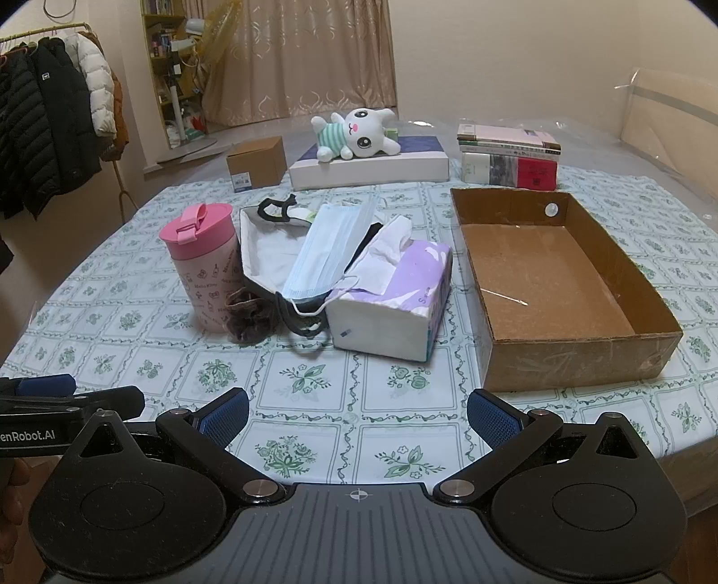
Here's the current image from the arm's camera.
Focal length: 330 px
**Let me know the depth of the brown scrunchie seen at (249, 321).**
36.4 cm

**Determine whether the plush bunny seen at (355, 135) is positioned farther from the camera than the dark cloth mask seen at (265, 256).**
yes

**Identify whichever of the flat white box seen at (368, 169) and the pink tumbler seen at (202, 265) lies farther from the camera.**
the flat white box

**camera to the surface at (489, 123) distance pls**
126.9 cm

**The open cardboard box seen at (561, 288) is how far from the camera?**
37.3 cm

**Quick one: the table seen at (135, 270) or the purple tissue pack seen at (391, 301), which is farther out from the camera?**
the table

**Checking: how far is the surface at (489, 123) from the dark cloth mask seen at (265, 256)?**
136.8 cm

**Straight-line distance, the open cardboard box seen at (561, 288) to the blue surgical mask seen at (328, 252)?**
30.1 cm

